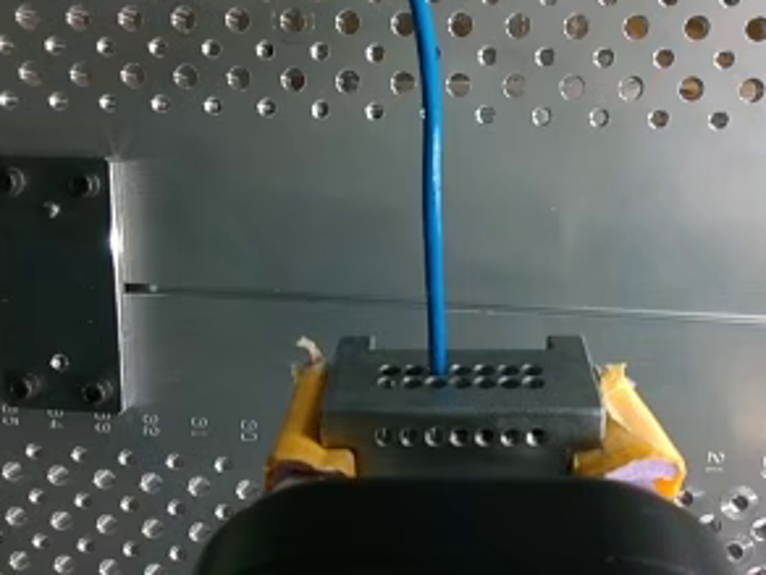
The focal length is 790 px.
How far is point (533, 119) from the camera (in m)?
0.279
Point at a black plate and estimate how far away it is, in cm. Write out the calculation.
Position in the image: (51, 282)
Edges: (53, 158), (53, 408)
Span in pixels = 408 − 158 = 250 px
Actual span ≈ 9.8 cm
Depth = focal length × actual span ÷ span in pixels = 790 × 9.8 ÷ 250 = 31.0 cm
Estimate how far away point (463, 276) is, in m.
0.292
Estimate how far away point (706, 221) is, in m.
0.280
